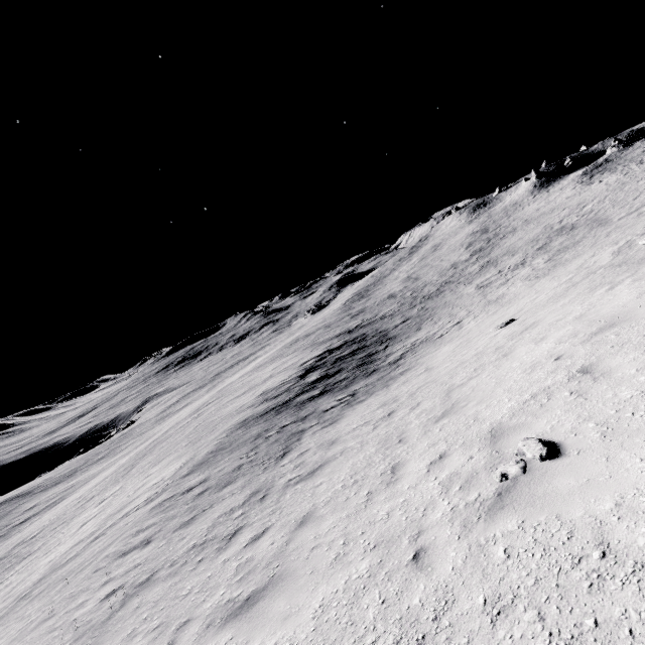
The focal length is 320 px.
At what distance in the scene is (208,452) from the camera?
1642cm

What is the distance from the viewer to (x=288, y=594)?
185 inches

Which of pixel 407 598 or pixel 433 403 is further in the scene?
pixel 433 403

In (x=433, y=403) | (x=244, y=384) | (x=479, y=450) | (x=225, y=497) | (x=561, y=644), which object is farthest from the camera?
(x=244, y=384)

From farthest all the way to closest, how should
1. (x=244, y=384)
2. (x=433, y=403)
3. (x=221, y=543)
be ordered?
(x=244, y=384)
(x=433, y=403)
(x=221, y=543)

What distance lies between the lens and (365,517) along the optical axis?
5.65m

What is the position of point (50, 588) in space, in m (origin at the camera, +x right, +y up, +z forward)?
(-9.28, -9.07, 11.02)

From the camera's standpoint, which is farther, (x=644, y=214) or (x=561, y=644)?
(x=644, y=214)

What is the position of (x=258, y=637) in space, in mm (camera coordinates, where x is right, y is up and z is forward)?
(-832, -4093, 4191)

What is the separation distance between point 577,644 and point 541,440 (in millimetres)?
2798

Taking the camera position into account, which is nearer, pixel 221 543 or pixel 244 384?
pixel 221 543

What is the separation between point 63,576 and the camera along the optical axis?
11266 millimetres

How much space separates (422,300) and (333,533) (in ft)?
120

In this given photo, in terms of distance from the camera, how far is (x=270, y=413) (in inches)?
739

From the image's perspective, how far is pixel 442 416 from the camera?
8234 millimetres

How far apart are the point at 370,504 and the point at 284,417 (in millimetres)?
11376

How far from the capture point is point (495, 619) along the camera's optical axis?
112 inches

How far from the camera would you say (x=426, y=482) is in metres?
5.70

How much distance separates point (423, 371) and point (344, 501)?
9114 millimetres

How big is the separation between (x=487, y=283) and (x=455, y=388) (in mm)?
25893

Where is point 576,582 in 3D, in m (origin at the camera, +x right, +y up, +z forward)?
(2.17, -2.21, 2.75)

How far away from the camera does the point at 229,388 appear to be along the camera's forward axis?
38625mm

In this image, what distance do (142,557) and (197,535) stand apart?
187 cm
